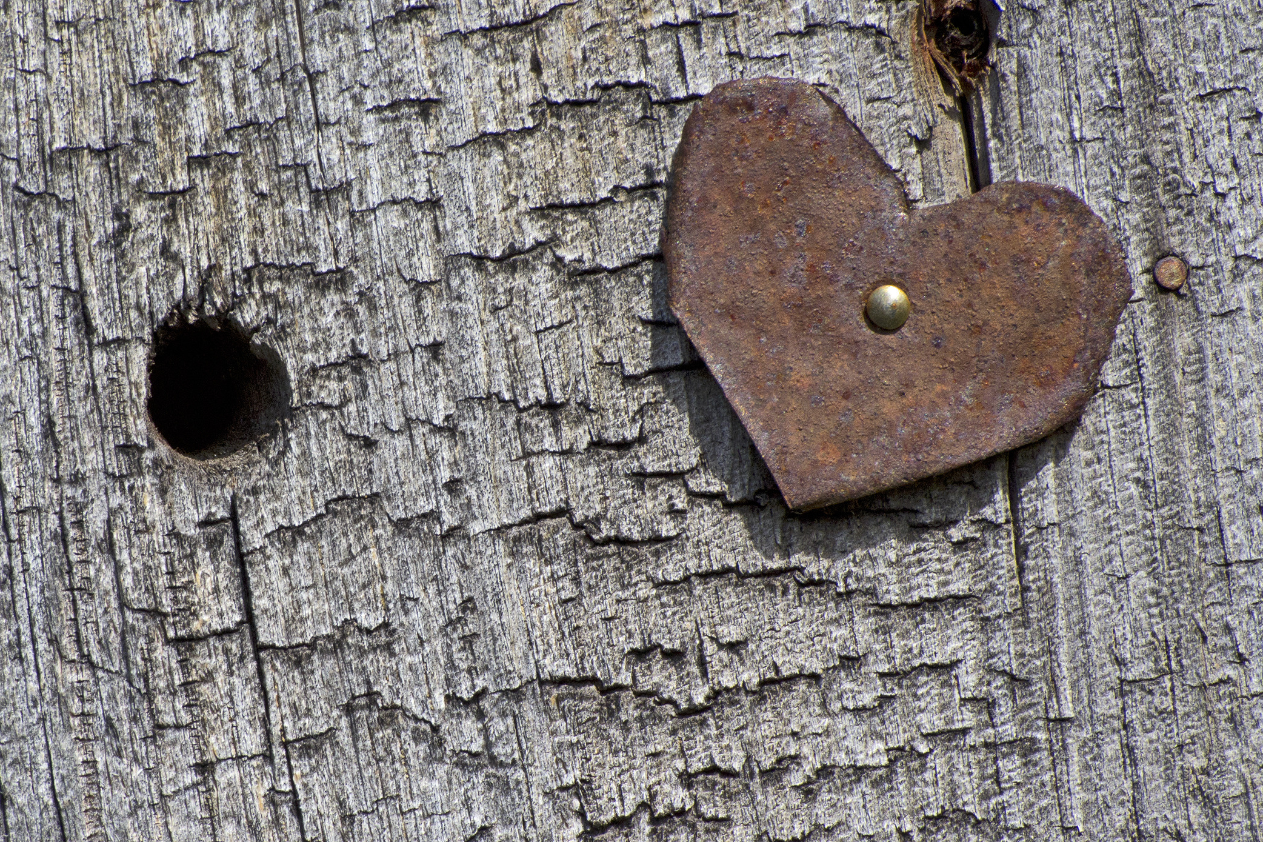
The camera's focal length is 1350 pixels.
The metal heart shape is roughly 2.7 centimetres across.
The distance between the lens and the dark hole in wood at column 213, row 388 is 9.1 centimetres.
